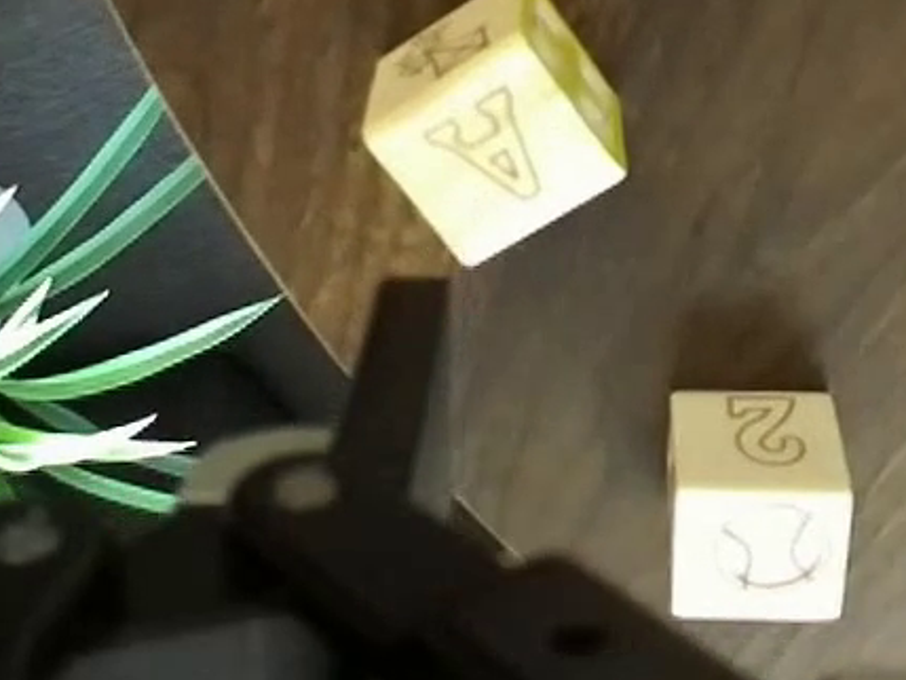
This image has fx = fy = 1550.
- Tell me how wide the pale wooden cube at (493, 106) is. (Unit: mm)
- around 37 mm
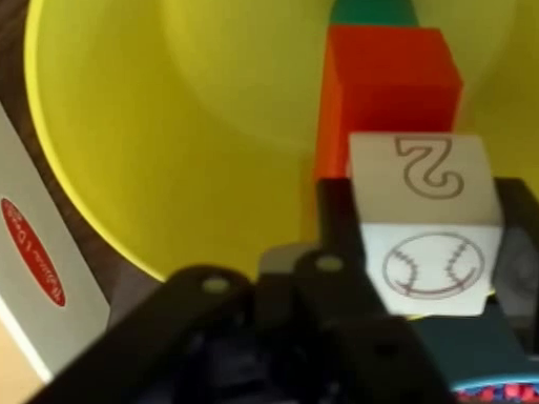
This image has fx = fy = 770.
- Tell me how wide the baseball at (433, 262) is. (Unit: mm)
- around 21 mm
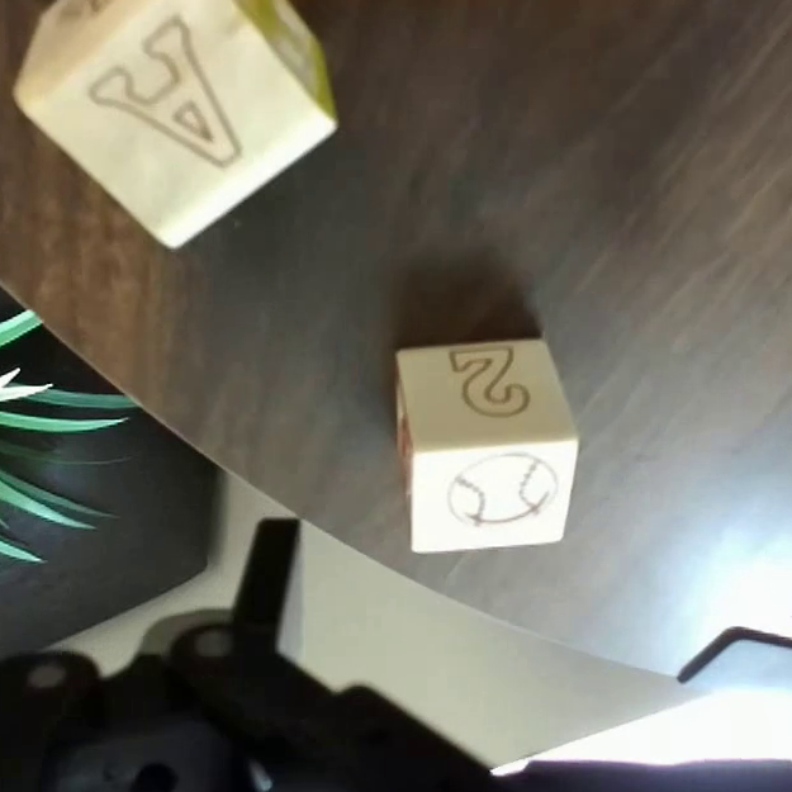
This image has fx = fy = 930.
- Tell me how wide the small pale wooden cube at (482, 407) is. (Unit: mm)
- around 32 mm
